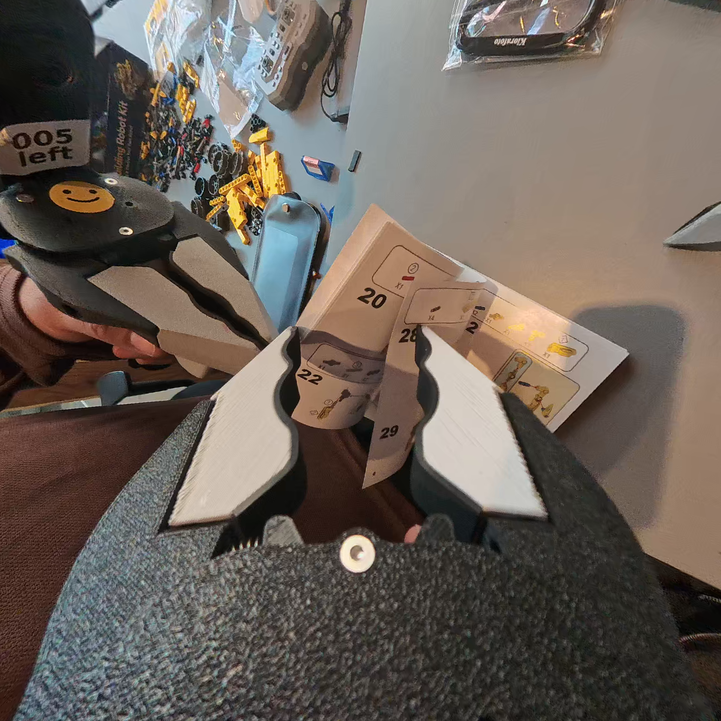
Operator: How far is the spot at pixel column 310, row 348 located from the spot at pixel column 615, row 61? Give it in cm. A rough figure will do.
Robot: 21
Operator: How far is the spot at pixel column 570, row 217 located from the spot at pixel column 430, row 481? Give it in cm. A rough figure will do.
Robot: 18
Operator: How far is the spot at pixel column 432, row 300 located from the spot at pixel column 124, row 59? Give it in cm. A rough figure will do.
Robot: 79
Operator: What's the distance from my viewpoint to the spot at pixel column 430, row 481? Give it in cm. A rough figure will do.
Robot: 7
